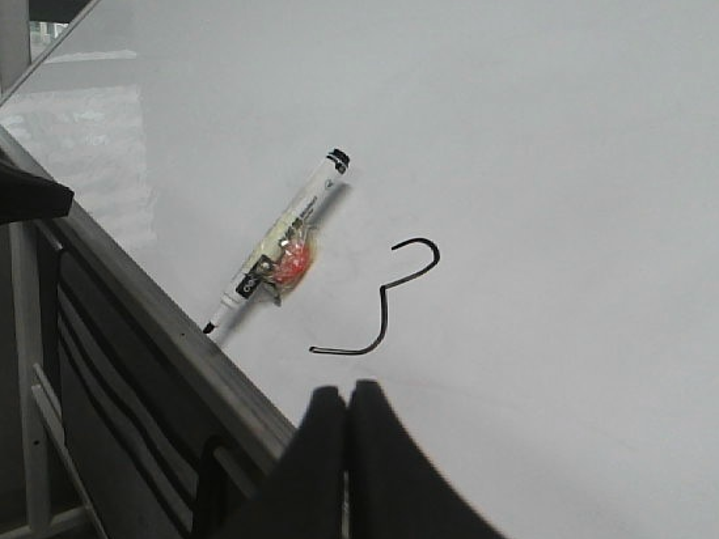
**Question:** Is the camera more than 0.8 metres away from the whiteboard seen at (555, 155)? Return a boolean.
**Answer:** False

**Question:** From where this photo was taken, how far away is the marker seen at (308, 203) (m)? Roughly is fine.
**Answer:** 0.39 metres

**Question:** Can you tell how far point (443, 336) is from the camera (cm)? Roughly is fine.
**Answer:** 33 centimetres

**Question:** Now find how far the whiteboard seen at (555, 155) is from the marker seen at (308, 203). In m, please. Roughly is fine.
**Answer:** 0.15 metres

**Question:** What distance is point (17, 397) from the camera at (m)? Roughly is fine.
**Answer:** 1.11 metres

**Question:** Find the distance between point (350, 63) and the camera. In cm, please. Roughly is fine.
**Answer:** 49 centimetres

